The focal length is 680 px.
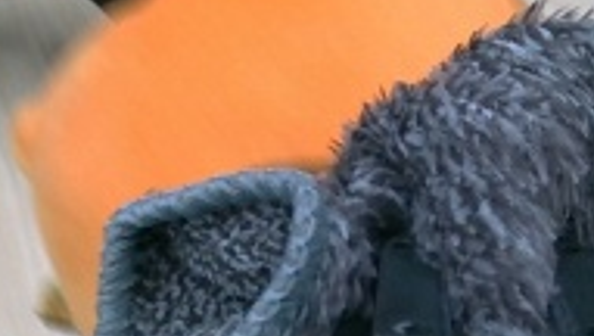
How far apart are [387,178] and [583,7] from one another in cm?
24.5

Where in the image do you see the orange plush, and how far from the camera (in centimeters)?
[250,60], 12.0 centimeters

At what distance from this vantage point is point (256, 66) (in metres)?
0.117

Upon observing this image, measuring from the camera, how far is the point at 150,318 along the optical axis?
0.377 feet

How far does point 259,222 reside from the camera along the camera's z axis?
0.105 meters

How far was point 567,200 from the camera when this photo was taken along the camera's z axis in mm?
88

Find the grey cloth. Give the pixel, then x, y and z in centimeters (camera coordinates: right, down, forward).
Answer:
(502, 234), at (2.5, 0.8, 8.1)

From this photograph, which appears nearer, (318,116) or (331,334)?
(331,334)

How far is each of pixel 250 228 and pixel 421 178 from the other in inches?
1.18

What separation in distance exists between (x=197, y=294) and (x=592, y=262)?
6.1 cm

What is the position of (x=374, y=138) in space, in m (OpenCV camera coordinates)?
(0.011, -0.004, 0.096)

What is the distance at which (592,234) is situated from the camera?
9.1cm

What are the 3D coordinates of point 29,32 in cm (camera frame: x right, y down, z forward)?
(-11.3, -5.8, 32.3)

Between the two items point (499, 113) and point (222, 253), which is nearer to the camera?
point (499, 113)

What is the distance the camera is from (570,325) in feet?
0.238

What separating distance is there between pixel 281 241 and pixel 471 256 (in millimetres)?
32

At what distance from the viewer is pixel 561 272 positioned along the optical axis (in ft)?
0.272

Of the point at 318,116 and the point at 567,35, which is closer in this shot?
the point at 567,35

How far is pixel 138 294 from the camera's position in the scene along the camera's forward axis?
117mm
